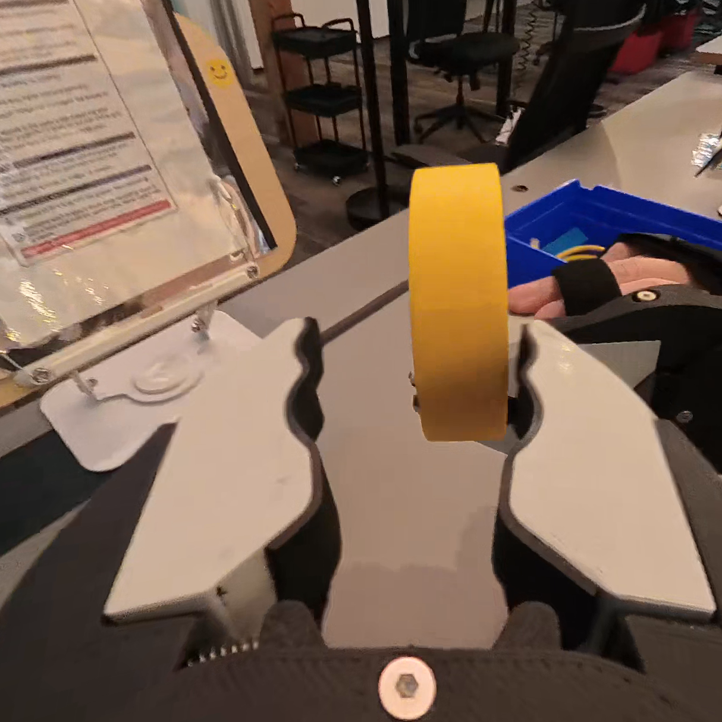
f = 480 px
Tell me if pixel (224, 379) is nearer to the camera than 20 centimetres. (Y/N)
Y

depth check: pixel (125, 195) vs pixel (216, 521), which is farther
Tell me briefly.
pixel (125, 195)

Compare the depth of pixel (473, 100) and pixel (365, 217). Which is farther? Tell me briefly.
It's pixel (473, 100).

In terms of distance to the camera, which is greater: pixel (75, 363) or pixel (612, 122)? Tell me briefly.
The more distant is pixel (612, 122).

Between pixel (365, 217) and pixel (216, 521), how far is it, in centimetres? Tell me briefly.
Approximately 223.6 centimetres.

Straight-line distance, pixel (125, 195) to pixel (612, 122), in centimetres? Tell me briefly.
They're about 126.9 centimetres apart.

